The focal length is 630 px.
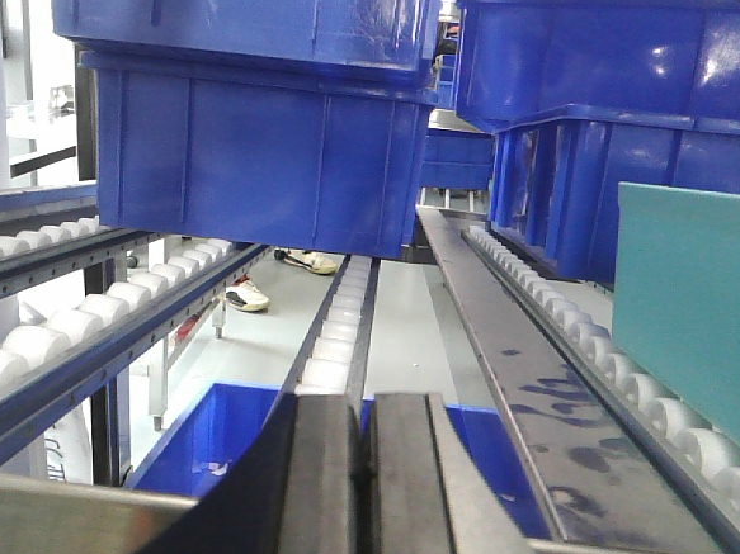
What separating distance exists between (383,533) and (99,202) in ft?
2.103

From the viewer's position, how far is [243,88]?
60.4cm

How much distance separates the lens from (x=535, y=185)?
77.7cm

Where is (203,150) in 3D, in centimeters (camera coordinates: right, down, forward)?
(-16.8, -12.9, 62.5)

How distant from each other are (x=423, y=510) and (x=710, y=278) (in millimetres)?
290

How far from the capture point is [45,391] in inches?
12.74

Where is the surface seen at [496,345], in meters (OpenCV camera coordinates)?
(0.081, 0.044, 0.405)

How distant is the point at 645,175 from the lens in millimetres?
628

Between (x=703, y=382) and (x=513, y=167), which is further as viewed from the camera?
(x=513, y=167)

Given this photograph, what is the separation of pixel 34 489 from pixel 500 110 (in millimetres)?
787

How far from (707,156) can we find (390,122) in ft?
1.054

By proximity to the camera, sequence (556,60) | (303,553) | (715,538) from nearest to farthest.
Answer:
(303,553)
(715,538)
(556,60)

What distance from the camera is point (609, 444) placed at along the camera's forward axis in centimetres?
28.1

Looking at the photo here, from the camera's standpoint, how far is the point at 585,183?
0.633 meters

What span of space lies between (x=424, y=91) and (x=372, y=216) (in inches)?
5.26

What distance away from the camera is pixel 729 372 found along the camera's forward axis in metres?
0.297

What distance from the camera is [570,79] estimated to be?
0.819m

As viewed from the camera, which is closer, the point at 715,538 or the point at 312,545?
the point at 312,545

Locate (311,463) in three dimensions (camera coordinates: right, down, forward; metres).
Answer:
(-0.008, 0.025, 0.086)

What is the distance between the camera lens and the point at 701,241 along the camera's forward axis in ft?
1.080

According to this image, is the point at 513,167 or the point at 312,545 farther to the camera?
the point at 513,167

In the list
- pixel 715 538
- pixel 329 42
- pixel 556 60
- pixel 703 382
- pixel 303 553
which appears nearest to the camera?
pixel 303 553

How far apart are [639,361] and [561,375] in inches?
2.52
